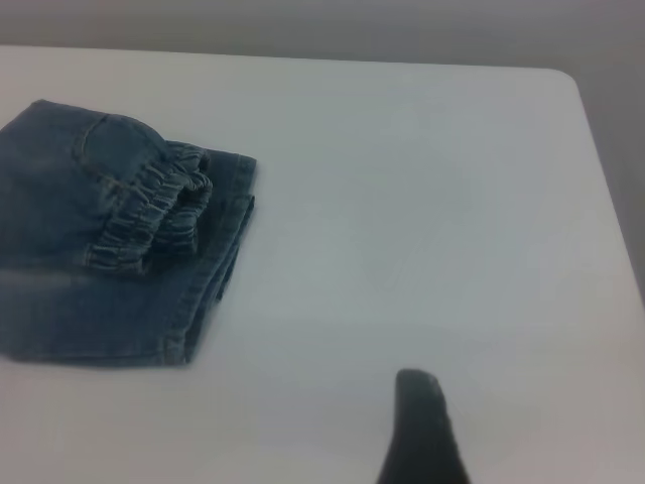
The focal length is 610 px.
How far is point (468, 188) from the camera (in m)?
0.612
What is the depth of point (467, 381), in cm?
48.0
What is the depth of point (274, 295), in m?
0.526
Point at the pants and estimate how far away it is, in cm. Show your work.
Location: (59, 262)
Endpoints: (113, 365), (130, 118)
Span in the image = sqrt((130 - 113)**2 + (365 - 118)**2) = 248 px
Physical span ~ 21.7 cm
Distance = focal length * physical span / span in the image = 610 * 21.7 / 248 = 53.4 cm
